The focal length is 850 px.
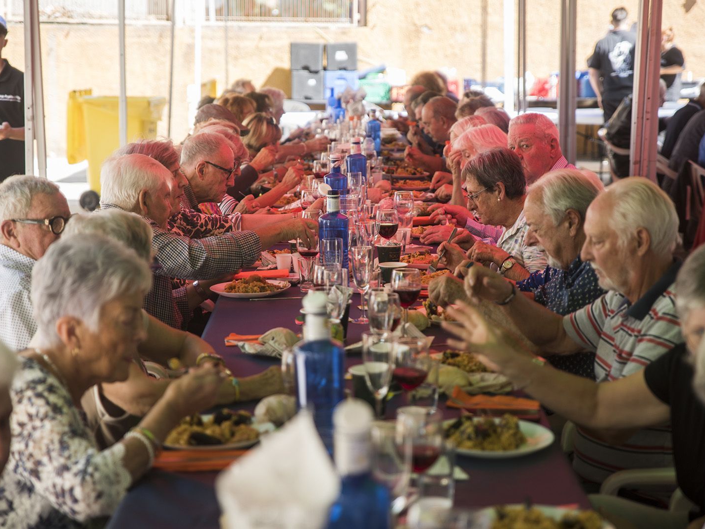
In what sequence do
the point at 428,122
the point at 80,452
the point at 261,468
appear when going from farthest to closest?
the point at 428,122
the point at 80,452
the point at 261,468

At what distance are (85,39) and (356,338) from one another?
16.7 meters

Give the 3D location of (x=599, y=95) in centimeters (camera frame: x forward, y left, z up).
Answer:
(1099, -322, 220)

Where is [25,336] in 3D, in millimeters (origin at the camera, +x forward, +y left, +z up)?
(2531, 973, -213)

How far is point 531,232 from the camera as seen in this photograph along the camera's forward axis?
2950mm

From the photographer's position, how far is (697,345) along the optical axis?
1.69 metres

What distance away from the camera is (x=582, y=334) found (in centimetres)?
259

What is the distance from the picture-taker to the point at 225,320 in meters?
2.78

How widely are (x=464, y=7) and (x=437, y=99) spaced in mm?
12939

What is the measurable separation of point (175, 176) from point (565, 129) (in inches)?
195

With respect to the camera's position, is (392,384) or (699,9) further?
(699,9)

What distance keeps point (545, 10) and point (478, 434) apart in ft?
60.3

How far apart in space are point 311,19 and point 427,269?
57.9ft

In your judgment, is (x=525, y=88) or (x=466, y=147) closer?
(x=466, y=147)

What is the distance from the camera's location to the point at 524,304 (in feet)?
8.75

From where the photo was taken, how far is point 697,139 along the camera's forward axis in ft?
24.2

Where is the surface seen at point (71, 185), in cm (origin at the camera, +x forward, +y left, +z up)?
(1185, 393, 110)

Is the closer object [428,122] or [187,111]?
[428,122]

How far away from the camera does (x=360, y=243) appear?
3515 mm

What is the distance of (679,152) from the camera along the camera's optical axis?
757cm

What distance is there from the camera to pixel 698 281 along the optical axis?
1695mm

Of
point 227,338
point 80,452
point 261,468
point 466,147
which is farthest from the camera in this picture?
point 466,147

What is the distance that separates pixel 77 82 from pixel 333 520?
1810cm
